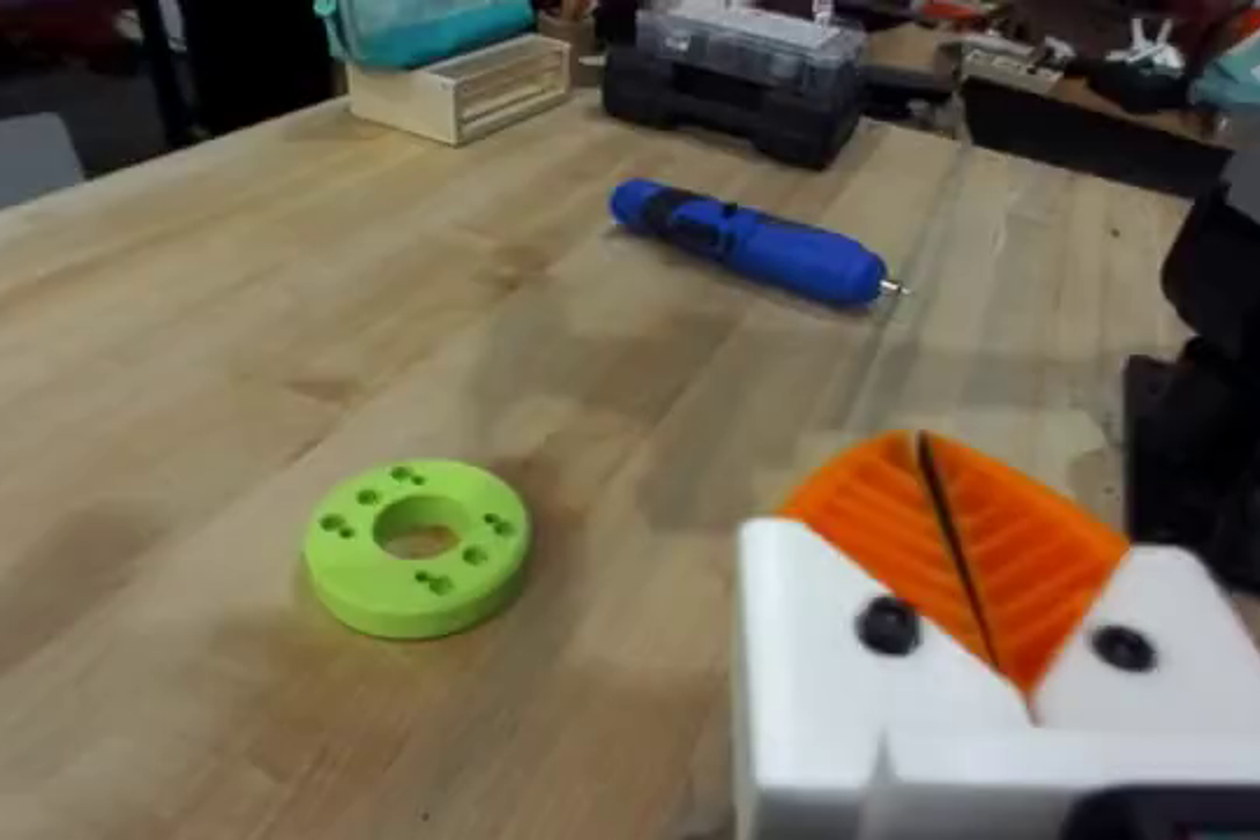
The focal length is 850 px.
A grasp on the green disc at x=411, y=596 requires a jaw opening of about 8.6 centimetres.
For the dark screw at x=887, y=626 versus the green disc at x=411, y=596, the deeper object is the green disc.
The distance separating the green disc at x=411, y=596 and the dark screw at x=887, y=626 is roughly 25.5 centimetres.
